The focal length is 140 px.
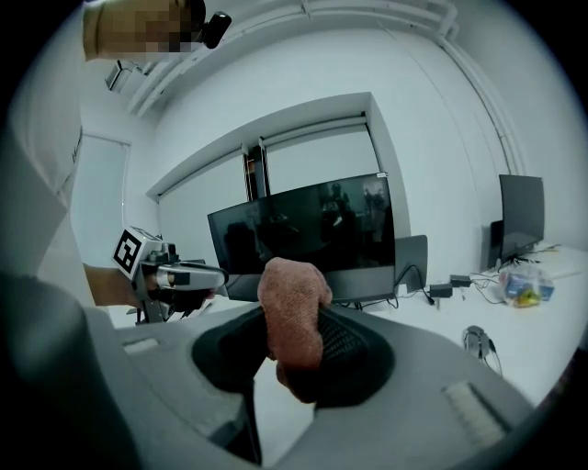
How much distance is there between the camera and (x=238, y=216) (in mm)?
457

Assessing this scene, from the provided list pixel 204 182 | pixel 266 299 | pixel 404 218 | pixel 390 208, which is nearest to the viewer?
pixel 266 299

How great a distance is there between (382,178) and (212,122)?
1.16 m

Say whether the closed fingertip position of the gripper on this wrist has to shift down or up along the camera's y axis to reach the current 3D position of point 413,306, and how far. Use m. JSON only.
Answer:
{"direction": "down", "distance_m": 0.225}

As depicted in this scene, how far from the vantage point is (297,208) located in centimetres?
39.6

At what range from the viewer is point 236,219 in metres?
0.46

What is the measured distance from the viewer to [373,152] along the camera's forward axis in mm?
720

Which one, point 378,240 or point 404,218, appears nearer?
point 378,240

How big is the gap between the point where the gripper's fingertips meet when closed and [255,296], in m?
0.45

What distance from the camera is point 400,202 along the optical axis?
0.58m

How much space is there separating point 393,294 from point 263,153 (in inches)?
41.43

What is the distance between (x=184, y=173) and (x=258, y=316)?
1.49m

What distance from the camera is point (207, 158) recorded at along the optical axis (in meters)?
0.92

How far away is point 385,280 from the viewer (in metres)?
0.35

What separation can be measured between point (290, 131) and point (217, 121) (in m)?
0.55

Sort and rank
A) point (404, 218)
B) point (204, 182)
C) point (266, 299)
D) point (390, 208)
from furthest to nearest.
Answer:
point (204, 182), point (404, 218), point (390, 208), point (266, 299)

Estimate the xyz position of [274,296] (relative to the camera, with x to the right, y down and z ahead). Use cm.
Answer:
(-1.4, 4.4, 9.2)

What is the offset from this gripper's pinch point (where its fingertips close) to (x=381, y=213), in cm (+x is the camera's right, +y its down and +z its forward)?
(23.9, -10.6, 22.6)

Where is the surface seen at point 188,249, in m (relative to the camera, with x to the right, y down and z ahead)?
(-0.977, 0.147, 1.094)

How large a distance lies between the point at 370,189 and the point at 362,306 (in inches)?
17.59

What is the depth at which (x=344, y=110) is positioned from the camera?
0.66 meters

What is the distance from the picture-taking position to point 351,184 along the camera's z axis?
0.34 m

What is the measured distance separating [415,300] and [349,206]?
48.8 centimetres

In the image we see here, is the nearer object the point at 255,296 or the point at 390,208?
the point at 390,208

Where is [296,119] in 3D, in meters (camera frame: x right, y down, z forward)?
(0.010, -0.715, 0.728)

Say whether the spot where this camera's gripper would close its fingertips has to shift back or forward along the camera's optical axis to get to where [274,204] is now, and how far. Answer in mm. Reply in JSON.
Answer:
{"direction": "forward", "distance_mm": 307}

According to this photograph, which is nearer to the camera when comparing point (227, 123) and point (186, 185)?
point (227, 123)
